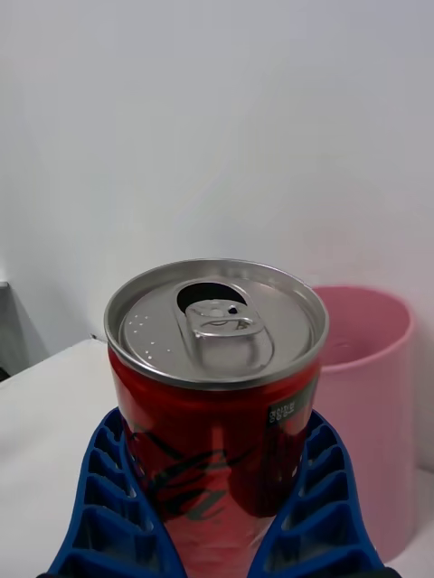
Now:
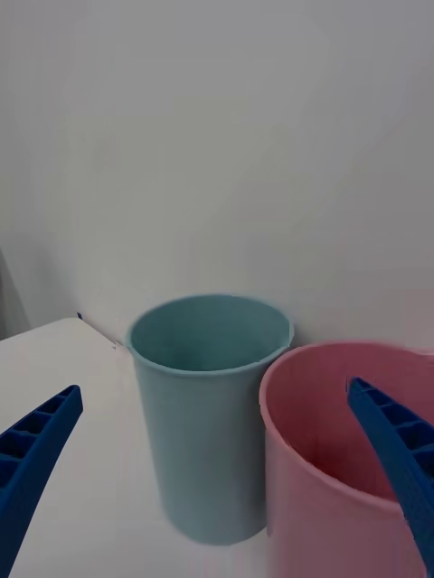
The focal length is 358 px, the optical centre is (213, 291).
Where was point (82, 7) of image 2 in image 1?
[58, 75]
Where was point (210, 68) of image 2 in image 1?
[161, 103]
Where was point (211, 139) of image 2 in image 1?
[172, 158]
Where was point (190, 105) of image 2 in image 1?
[152, 134]
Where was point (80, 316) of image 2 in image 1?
[94, 337]
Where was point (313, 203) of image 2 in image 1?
[254, 191]
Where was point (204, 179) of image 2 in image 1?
[173, 190]
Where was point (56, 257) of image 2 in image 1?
[67, 288]
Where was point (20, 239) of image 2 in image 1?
[33, 280]
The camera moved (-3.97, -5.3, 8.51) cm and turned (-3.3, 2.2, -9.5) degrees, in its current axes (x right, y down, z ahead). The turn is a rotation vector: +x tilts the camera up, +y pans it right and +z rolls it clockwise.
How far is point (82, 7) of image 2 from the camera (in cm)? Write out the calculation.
In image 1: (58, 75)
Lens distortion: too large to triangulate
Depth by eye ≈ 51.7 cm
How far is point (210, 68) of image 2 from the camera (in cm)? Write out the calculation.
In image 1: (161, 103)
Lens distortion: too large to triangulate
Depth by eye ≈ 37.7 cm
